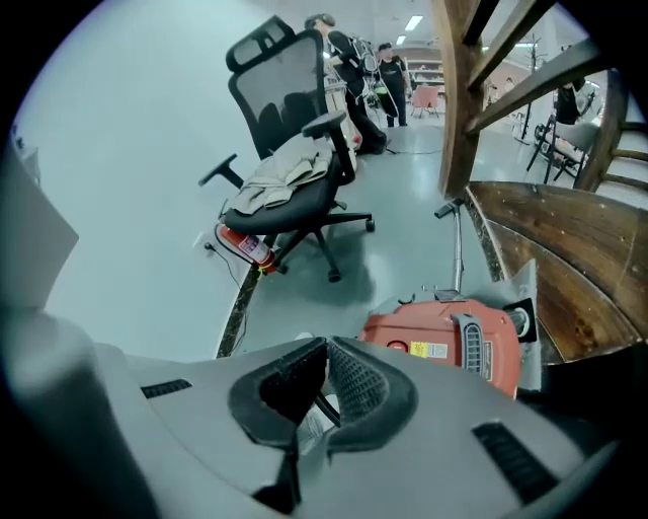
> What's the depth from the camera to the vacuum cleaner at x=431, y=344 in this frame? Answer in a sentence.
Measured from the camera, the vacuum cleaner at x=431, y=344 is 19.6 cm away.
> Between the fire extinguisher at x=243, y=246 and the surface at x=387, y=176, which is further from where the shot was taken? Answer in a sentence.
Between the surface at x=387, y=176 and the fire extinguisher at x=243, y=246, the greater distance from the camera belongs to the surface at x=387, y=176.
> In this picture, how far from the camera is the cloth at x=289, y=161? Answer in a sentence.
The image puts the cloth at x=289, y=161 at a depth of 55.1 cm.
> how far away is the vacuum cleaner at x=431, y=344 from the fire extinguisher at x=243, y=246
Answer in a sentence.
The direct distance between the fire extinguisher at x=243, y=246 and the vacuum cleaner at x=431, y=344 works out to 86.9 cm.
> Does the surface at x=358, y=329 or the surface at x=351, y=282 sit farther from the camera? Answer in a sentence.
Of the surface at x=358, y=329 and the surface at x=351, y=282, the more remote from the camera is the surface at x=351, y=282.
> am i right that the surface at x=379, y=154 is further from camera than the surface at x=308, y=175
Yes.
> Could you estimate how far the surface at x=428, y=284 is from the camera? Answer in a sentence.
The camera is separated from the surface at x=428, y=284 by 65.2 cm.
